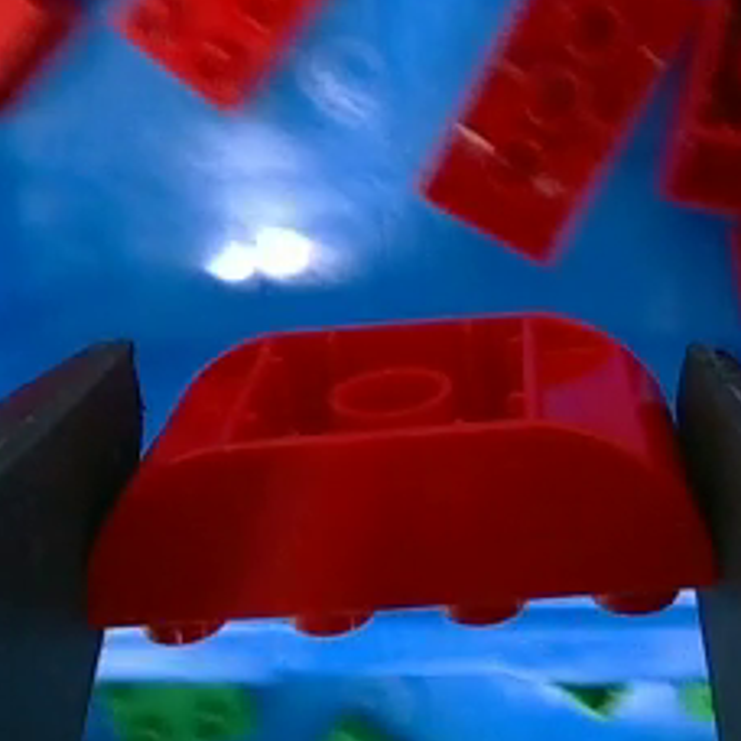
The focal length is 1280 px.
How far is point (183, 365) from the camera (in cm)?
30.2
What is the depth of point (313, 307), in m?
0.30
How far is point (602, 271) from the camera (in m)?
0.29
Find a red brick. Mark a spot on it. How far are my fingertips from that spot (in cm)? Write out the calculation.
Where the fingertips would meet: pixel (404, 382), depth ~ 14.9 cm
Red brick: pixel (394, 482), depth ~ 11.6 cm
Ahead = object depth - fingertip depth = 11.6 - 14.9 = -3.3 cm
Right of the fingertips ~ 0.0 cm
Down from the fingertips ~ 0.5 cm
Total distance = sqrt(ahead**2 + right**2 + down**2) = sqrt((-3.3)**2 + 0.0**2 + 0.5**2) = 3.3 cm
